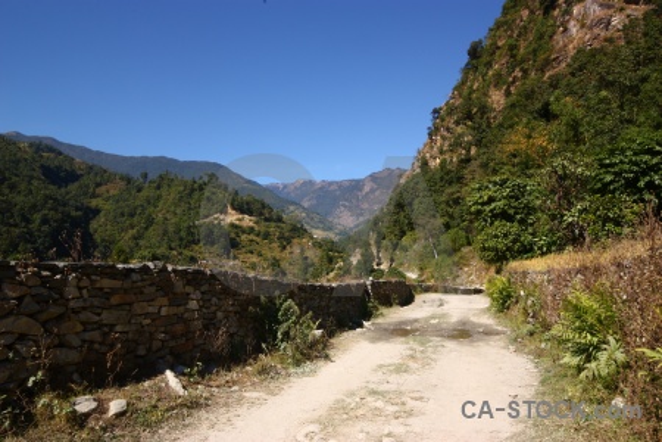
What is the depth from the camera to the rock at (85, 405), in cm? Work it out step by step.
Opposite edges: (73, 403), (98, 403)
True size across the view ~ 27.5 cm
Size in pixels = 98 - 73 = 25 px
Focal length ~ 410 px
Depth = focal length * true size / size in pixels = 410 * 27.5 / 25 = 451.0 cm
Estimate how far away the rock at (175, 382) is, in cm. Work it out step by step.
Opposite edges: (165, 370), (182, 395)
True size across the view ~ 41.0 cm
Size in pixels = sqrt((182 - 165)**2 + (395 - 370)**2) = 30 px
Depth = focal length * true size / size in pixels = 410 * 41.0 / 30 = 560.3 cm
